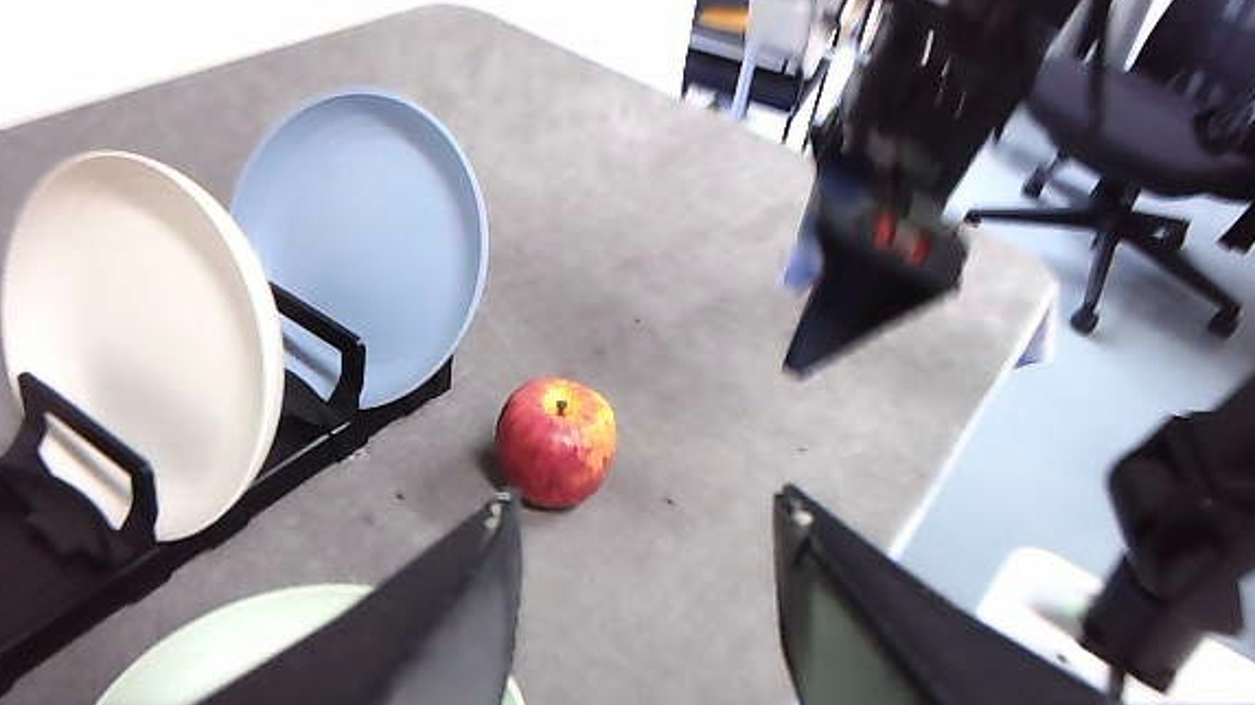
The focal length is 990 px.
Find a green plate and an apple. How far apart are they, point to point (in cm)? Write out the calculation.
Green plate: at (242, 636), depth ≈ 48.8 cm
Apple: at (557, 438), depth ≈ 56.9 cm
Difference across the image ≈ 16.9 cm
Depth difference = 56.9 - 48.8 = 8.1 cm
Straight-line distance = √(difference across the image² + depth difference²) = √(16.9² + 8.1²) = 18.7 cm
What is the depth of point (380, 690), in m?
0.082
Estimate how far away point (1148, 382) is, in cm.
212.9
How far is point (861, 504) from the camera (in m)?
0.645
